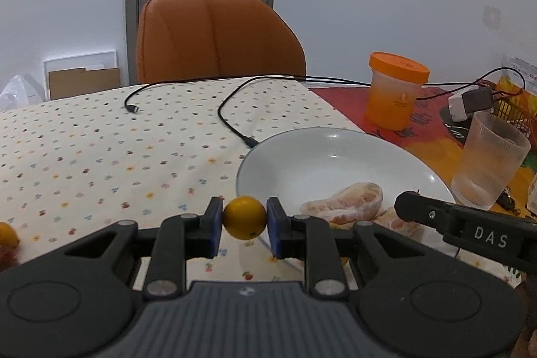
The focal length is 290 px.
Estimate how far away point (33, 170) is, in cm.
25.8
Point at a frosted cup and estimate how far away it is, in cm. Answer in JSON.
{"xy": [483, 151], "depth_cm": 22.9}
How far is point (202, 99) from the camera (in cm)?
44.8
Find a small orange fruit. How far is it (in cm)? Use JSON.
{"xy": [244, 222], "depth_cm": 12.8}
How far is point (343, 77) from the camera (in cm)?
116.5
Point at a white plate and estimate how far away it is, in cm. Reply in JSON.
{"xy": [297, 166], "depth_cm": 28.4}
